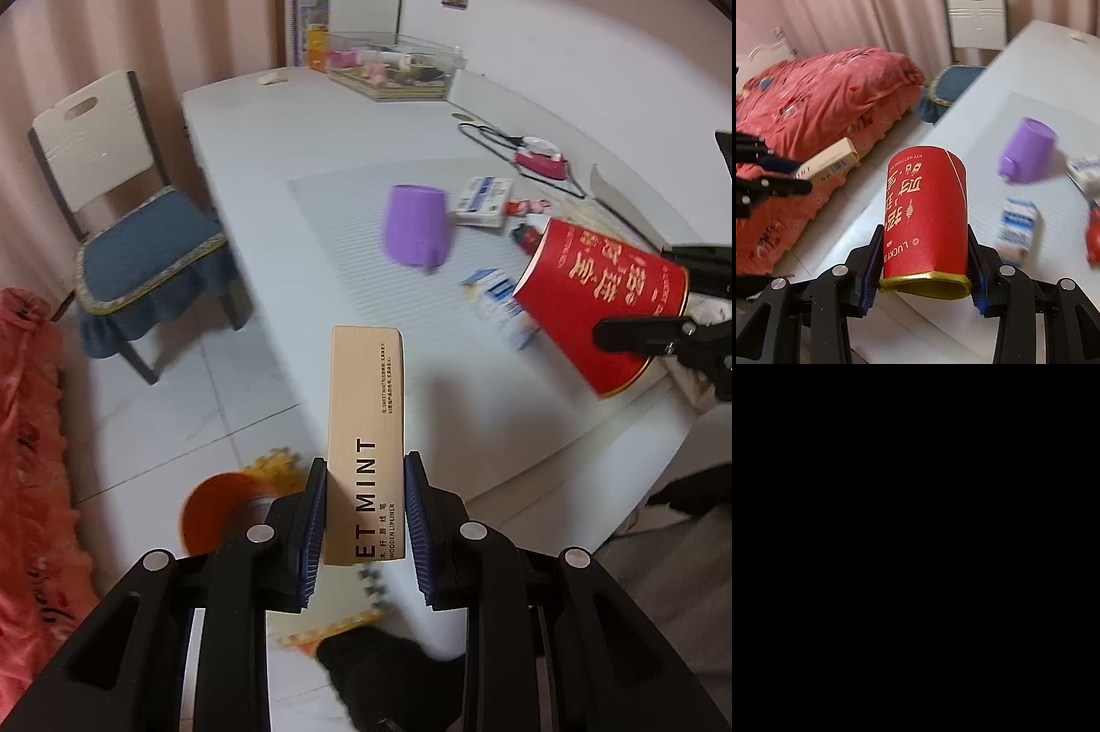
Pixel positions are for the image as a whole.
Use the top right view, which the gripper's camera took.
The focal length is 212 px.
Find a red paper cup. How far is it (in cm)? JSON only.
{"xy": [926, 216], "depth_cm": 8.7}
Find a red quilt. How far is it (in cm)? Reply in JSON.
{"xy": [819, 100], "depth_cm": 97.7}
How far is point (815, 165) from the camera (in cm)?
19.8
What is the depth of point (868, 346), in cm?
18.2
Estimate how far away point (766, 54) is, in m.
1.959
